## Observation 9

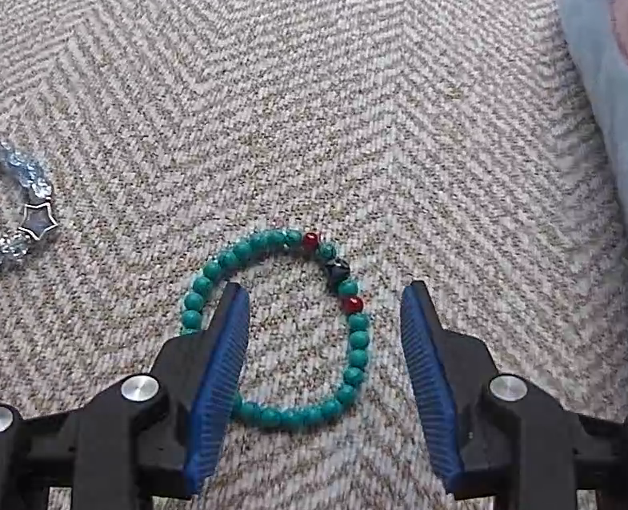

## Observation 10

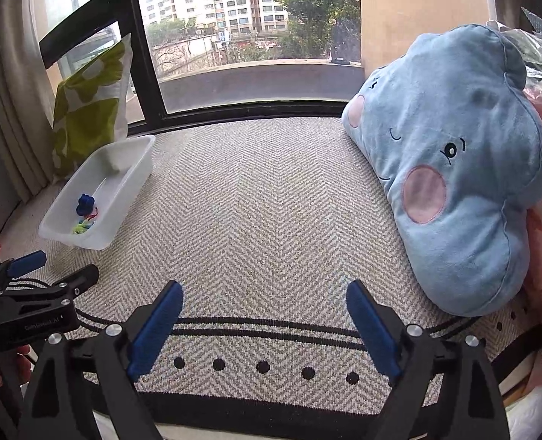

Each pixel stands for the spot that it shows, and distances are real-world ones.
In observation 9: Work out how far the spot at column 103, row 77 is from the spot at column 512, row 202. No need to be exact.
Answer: approximately 7 inches
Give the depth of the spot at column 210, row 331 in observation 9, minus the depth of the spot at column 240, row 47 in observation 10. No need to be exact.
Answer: -16 inches
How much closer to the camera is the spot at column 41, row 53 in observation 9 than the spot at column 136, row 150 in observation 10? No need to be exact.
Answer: 10 inches
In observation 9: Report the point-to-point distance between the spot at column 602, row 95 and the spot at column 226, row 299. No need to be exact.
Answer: approximately 6 inches
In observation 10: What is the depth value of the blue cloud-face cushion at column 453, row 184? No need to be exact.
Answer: approximately 7 inches
